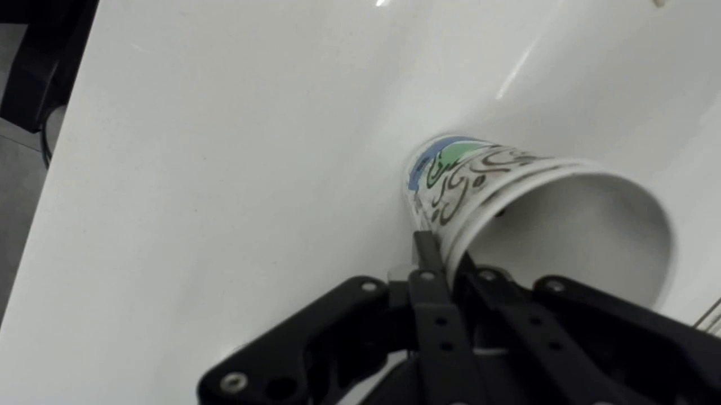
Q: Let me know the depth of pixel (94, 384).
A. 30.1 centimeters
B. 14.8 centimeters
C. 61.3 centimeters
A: A.
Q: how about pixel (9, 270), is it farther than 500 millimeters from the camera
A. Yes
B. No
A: A.
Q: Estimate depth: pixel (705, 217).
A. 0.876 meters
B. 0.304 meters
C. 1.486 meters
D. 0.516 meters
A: B.
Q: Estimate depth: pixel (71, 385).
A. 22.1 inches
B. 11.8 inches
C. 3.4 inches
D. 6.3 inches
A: B.
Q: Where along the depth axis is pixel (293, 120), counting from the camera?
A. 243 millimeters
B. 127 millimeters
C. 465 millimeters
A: A.
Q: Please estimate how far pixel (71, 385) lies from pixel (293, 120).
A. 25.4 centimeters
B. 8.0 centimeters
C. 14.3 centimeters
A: A.
